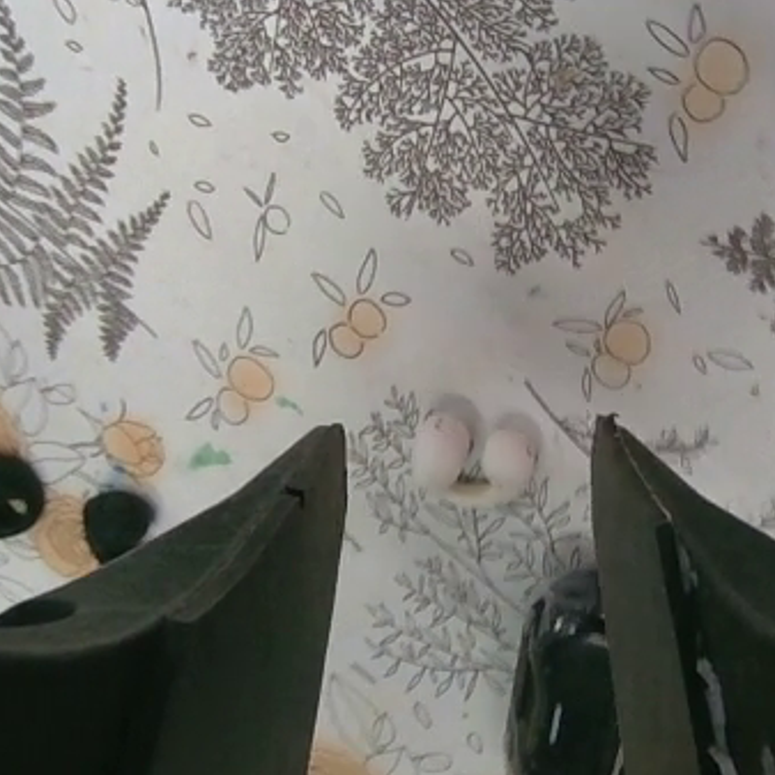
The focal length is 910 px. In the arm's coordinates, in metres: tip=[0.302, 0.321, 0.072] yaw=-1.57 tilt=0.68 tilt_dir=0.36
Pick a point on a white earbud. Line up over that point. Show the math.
White earbud: pixel (442, 440)
Spot straight below the gripper: (544, 356)
Error right in the image ≈ -0.023 m
Error up in the image ≈ -0.022 m
Image right, in the arm's axes = (cos(yaw), sin(yaw)) = (cos(-1.57), sin(-1.57)) = (0.001, -1.000)
Image up, in the arm's axes = (-sin(yaw), cos(yaw)) = (1.000, 0.001)
Move = error right × image right + error up × image up = -0.023 × (0.001, -1.000) + (-0.022) × (1.000, 0.001) = (-0.022, 0.023) m
Target = tip + move = (0.302, 0.321) + (-0.022, 0.023) = (0.280, 0.344) m
Distance to move = √((-0.022)² + 0.023²) = 0.032 m
Already lined up (within 0.02 m)? 0.032 ≥ 0.02, so no
